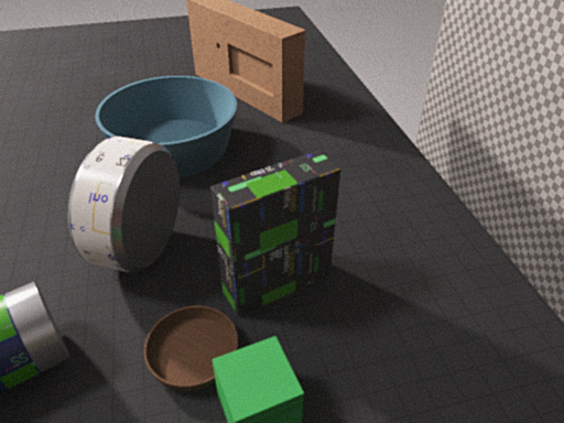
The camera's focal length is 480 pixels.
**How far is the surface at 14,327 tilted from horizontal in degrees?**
33 deg

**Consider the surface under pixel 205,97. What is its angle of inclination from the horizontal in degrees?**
74 deg

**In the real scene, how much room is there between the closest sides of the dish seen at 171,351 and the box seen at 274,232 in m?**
0.009 m

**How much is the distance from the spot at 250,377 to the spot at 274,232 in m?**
0.079 m

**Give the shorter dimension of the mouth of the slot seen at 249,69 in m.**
0.034 m

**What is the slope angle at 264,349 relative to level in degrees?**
0 deg

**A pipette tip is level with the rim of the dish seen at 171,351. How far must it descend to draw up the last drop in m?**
0.009 m

